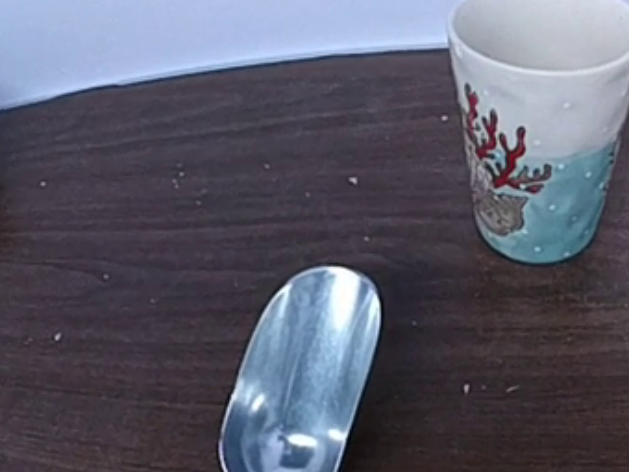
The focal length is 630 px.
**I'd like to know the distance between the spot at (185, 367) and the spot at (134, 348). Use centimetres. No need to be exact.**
Roughly 4 centimetres.

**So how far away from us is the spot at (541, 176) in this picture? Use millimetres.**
Maybe 286 millimetres.

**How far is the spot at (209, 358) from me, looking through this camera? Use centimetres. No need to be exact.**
About 35 centimetres.

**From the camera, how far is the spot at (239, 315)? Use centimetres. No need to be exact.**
Estimated at 37 centimetres.

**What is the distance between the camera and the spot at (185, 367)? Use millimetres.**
354 millimetres, roughly.

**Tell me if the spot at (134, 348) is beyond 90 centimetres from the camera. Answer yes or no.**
no

